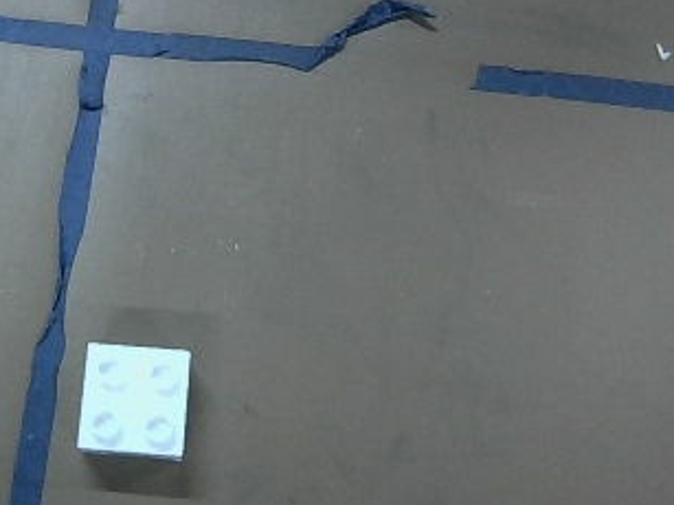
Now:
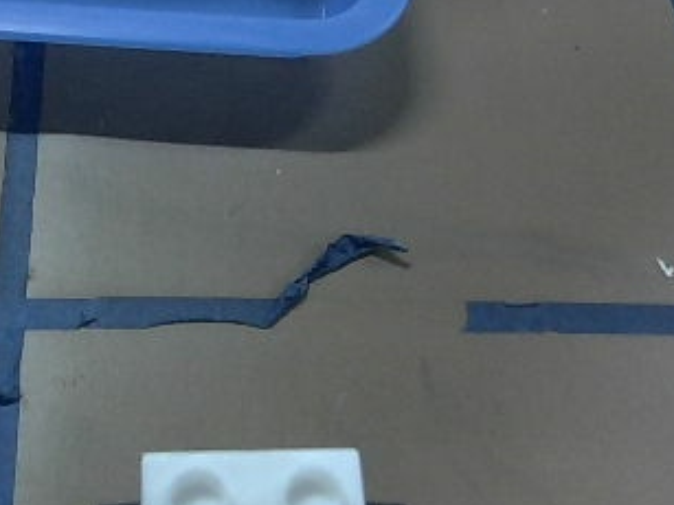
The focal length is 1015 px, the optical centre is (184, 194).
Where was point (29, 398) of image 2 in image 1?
[109, 107]
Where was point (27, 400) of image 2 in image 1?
[108, 109]
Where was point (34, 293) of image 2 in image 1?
[120, 24]
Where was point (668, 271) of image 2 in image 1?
[664, 55]
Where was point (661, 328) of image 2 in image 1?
[645, 103]
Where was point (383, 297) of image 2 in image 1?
[408, 54]
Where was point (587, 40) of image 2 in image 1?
out of view
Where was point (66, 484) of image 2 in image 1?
[133, 174]
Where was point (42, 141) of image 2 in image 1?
out of view
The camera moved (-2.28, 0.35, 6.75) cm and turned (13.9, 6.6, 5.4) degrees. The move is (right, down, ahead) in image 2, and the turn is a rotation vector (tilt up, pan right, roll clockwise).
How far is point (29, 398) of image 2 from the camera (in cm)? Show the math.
In image 1: (109, 107)
Lens distortion: small
With the camera's turn undone = (109, 107) rotated by (-13.9, -6.6, -5.4) degrees = (-8, 369)
Parallax in x = -8 - 29 = -37 px
Pixels from centre = -8 - 184 = -192 px
Depth = (focal length * move right - pixels from centre * move ahead) / parallax = (1015 * (-2.28) - (-192) * 6.75) / (-37) = (-2314.2 - (-1296)) / (-37) = -1018.2 / (-37) = 27.5 cm
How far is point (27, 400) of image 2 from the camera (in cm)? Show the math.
In image 1: (108, 109)
Lens distortion: small
With the camera's turn undone = (108, 109) rotated by (-13.9, -6.6, -5.4) degrees = (-9, 371)
Parallax in x = -9 - 27 = -36 px
Pixels from centre = -9 - 184 = -193 px
Depth = (focal length * move right - pixels from centre * move ahead) / parallax = (1015 * (-2.28) - (-193) * 6.75) / (-36) = (-2314.2 - (-1302.75)) / (-36) = -1011.45 / (-36) = 28.1 cm
